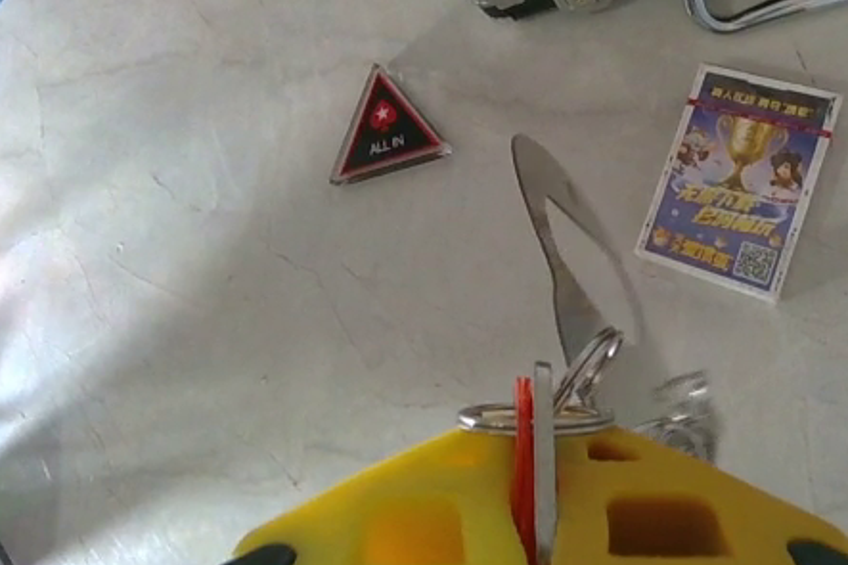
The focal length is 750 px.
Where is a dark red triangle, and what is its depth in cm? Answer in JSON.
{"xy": [391, 136], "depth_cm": 38.8}
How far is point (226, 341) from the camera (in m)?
0.40
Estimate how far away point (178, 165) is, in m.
0.45
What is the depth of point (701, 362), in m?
0.31
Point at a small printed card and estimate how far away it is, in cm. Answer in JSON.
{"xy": [753, 138], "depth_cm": 31.1}
